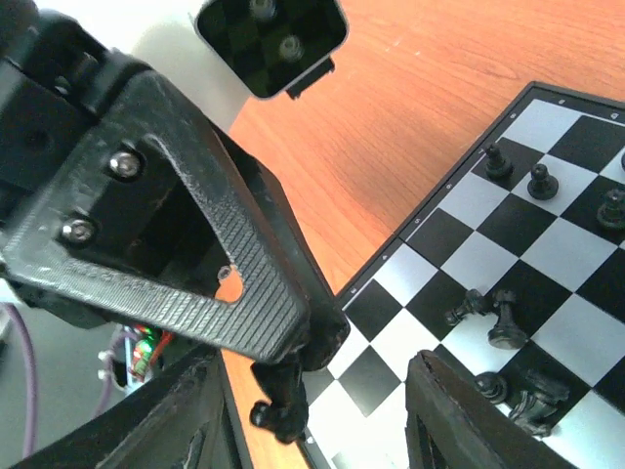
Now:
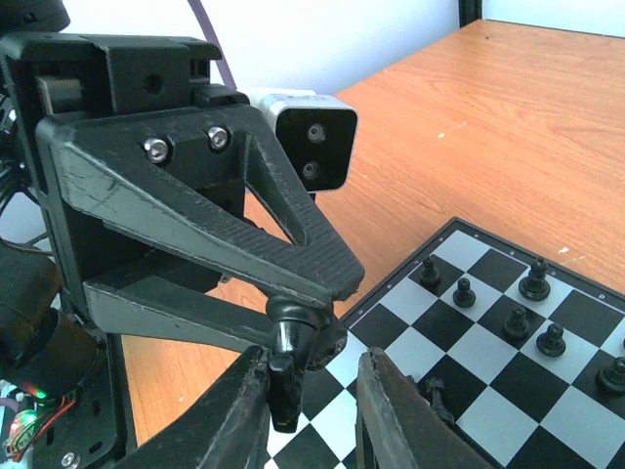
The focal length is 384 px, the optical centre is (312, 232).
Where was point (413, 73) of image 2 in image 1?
out of view
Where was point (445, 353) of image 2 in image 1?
[518, 258]
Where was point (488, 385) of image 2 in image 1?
[574, 292]
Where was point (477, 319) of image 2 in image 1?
[560, 212]
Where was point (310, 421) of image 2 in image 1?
[369, 343]
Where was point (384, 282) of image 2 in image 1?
[443, 182]
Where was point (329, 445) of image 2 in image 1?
[390, 366]
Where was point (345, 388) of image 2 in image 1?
[404, 307]
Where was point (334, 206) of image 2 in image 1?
[383, 99]
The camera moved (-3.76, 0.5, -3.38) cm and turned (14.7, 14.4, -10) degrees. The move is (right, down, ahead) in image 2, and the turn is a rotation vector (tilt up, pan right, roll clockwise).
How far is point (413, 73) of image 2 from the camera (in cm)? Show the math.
In image 1: out of view, so can't triangulate
Estimated depth ≈ 59.1 cm
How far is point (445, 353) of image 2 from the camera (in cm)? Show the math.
In image 1: (518, 258)
Lens distortion: small
Without the rotation = (518, 258) rotated by (-14.7, -14.4, 10) degrees = (399, 380)
Disparity in x = 399 − 445 = -46 px
Pixels from centre = 399 − 312 = 87 px
Depth = (focal length × move right − pixels from centre × move ahead) / disparity = (384 × (-3.76) − 87 × (-3.38)) / (-46) = (-1443.84 − (-294.06)) / (-46) = -1149.78 / (-46) = 25.0 cm
